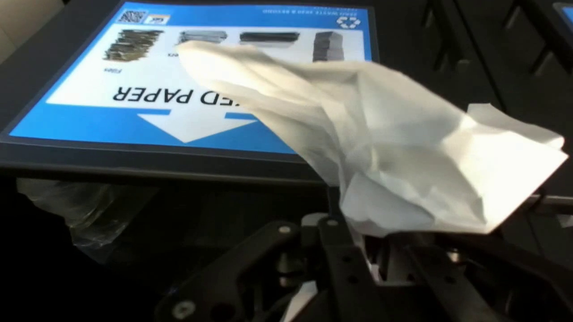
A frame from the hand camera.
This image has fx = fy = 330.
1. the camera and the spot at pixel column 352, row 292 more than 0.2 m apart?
No.
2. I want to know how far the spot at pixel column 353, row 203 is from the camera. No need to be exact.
13 cm or so.
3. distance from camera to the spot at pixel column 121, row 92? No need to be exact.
Maybe 28 cm.
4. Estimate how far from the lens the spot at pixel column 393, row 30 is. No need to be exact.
Close to 33 cm.
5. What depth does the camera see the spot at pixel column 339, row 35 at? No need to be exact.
It's about 32 cm away.
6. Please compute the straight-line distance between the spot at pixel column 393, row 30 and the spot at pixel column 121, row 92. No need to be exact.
About 26 cm apart.
